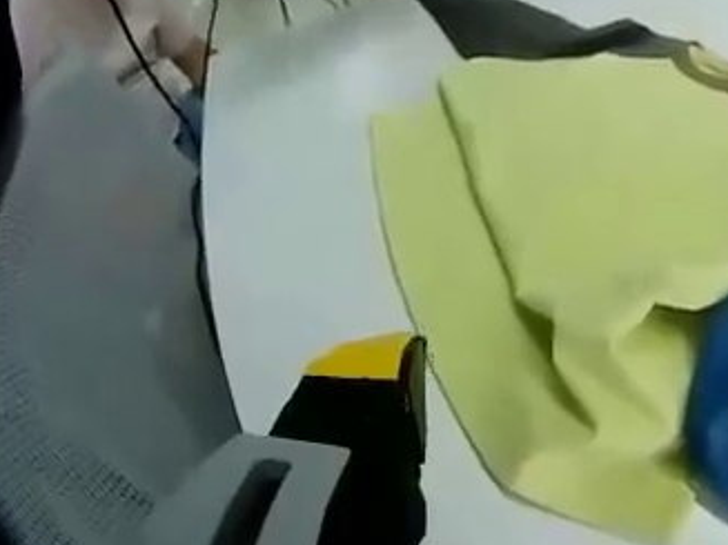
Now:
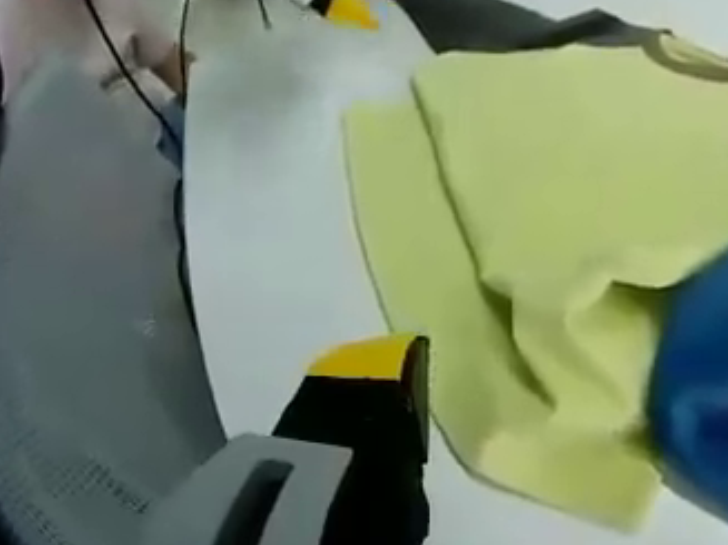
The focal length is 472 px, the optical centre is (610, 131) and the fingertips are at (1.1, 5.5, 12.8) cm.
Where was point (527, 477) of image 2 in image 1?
[562, 497]
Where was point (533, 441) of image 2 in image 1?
[572, 463]
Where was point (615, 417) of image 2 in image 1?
[654, 439]
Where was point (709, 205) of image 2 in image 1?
out of view
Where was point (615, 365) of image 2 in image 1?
[654, 387]
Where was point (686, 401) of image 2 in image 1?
[723, 424]
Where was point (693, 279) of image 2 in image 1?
out of view
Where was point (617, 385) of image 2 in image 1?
[656, 407]
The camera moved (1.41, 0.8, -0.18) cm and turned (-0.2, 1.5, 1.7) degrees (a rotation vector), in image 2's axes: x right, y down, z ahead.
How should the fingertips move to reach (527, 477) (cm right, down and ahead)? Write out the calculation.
Match in image 1: (562, 497)
Lens distortion: too large to triangulate
Depth ≈ 14.2 cm
Right of the camera ≈ -3.2 cm
Down from the camera ≈ 13.2 cm
Offset = (right, down, depth) − fingertips = (-3.2, 13.2, 14.2) − (1.1, 5.5, 12.8) = (-4.3, 7.7, 1.4) cm
If I closed now, would that point be between the fingertips? no
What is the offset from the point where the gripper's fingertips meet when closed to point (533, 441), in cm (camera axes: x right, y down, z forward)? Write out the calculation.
Match in image 1: (572, 463)
Lens distortion: too large to triangulate
Depth ≈ 15.4 cm
Right of the camera ≈ -3.0 cm
Down from the camera ≈ 12.2 cm
Offset = (right, down, depth) − fingertips = (-3.0, 12.2, 15.4) − (1.1, 5.5, 12.8) = (-4.1, 6.7, 2.6) cm
If I closed now, would that point be between the fingertips? no
